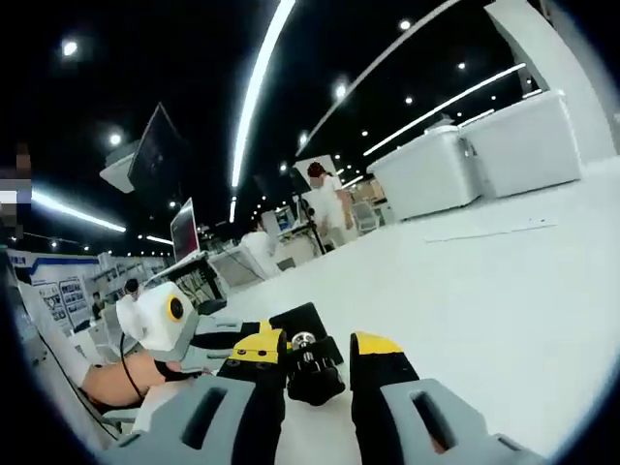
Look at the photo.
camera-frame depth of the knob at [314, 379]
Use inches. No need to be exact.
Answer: Estimated at 4 inches.
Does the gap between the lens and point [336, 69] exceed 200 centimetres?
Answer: Yes.
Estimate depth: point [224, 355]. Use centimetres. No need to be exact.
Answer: Roughly 16 centimetres.
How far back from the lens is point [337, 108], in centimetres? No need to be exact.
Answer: That's 349 centimetres.
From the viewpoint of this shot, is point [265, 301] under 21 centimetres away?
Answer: No.
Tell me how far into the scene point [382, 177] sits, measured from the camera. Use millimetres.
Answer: It's about 813 millimetres away.
